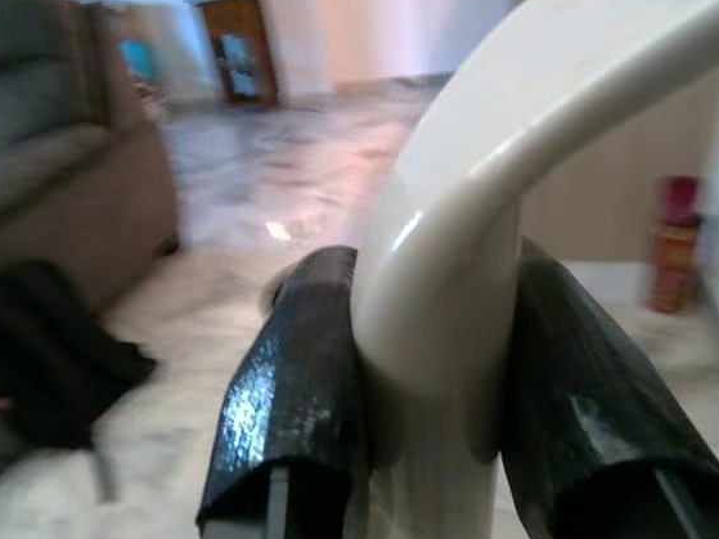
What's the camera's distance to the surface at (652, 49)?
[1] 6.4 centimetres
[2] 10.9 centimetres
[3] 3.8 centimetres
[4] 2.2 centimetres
[1]
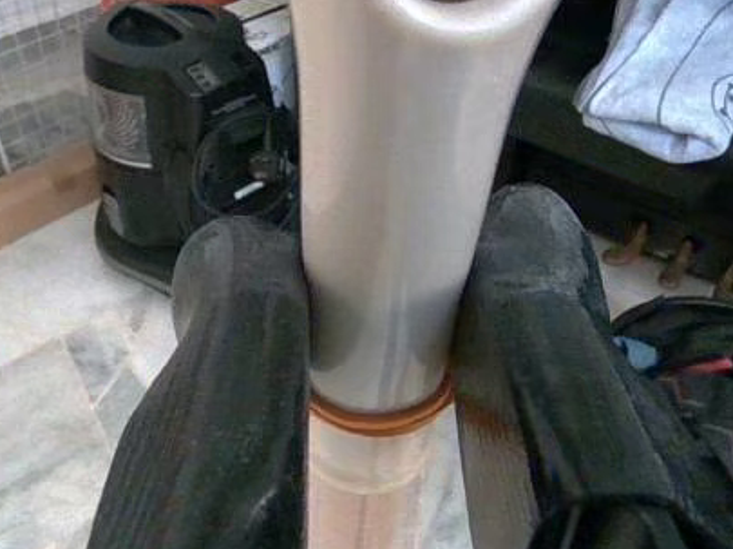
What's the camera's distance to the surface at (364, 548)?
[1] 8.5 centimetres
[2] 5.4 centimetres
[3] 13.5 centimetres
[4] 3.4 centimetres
[3]
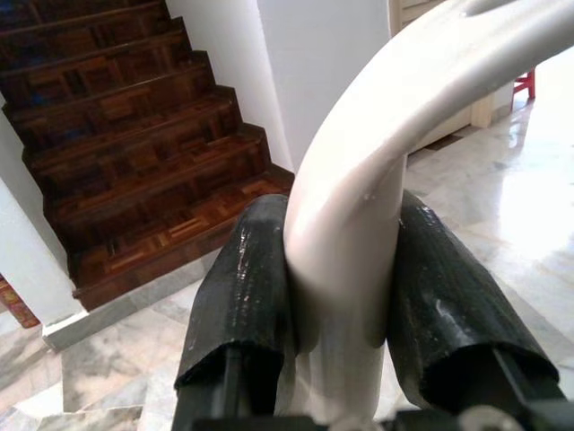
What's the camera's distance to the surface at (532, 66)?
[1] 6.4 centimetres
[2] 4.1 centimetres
[1]
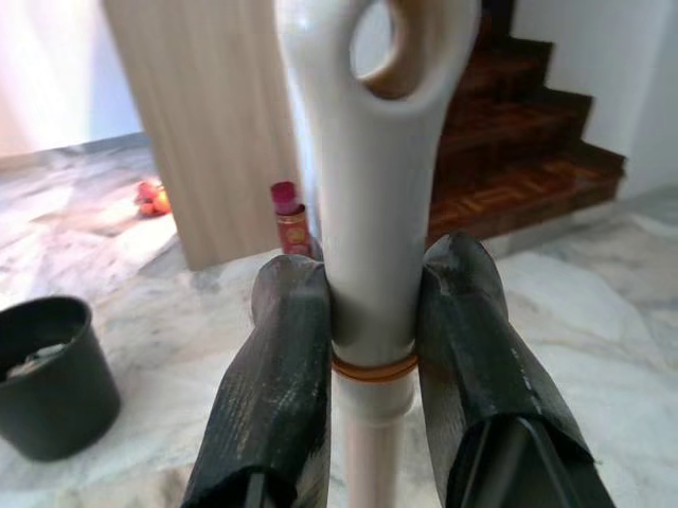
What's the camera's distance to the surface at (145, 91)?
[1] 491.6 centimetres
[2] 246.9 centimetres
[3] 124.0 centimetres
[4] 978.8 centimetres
[3]
